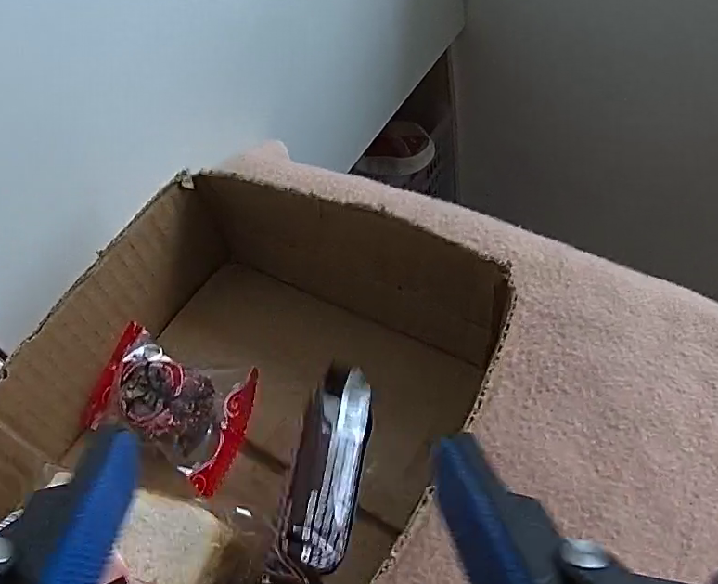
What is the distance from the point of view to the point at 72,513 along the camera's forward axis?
0.08 meters

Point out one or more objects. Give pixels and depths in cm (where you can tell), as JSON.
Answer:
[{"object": "box", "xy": [493, 337]}, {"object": "red-ended snack packet", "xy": [175, 408], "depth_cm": 21.7}]

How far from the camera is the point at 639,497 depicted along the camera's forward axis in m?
0.20

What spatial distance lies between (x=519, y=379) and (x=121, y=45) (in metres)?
0.26

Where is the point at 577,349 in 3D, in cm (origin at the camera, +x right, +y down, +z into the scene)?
(9.8, 2.5, 24.2)

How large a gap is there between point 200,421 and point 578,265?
189 mm

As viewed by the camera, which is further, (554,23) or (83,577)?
(554,23)

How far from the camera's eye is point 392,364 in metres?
0.25

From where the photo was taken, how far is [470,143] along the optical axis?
80.6 centimetres

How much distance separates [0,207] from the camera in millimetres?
235

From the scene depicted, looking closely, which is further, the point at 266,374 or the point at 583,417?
the point at 266,374

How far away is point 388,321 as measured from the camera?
0.26 m

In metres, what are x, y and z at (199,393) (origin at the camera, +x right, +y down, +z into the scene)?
(-0.063, 0.041, 0.220)

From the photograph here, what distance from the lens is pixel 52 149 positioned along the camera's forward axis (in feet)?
0.82

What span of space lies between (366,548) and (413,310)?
0.10 meters

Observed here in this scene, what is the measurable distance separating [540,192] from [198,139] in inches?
23.16

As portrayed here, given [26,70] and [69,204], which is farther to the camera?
[69,204]

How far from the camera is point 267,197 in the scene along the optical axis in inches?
9.71
